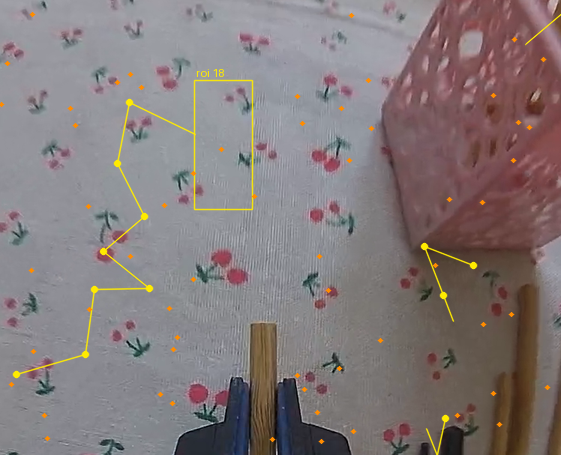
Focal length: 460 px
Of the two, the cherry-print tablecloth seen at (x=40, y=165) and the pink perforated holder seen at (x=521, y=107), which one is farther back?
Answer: I'd go with the cherry-print tablecloth.
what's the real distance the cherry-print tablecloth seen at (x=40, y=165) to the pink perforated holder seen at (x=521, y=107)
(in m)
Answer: The distance is about 0.164 m.
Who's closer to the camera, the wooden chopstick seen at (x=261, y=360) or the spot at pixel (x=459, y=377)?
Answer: Looks like the wooden chopstick seen at (x=261, y=360).
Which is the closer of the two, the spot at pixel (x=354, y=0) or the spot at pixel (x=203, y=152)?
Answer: I'd say the spot at pixel (x=203, y=152).
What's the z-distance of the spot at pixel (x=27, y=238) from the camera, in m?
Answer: I'd say 0.149 m.
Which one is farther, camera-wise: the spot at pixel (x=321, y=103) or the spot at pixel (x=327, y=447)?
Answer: It would be the spot at pixel (x=321, y=103).
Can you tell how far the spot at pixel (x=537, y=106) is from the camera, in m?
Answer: Roughly 0.101 m from the viewpoint.
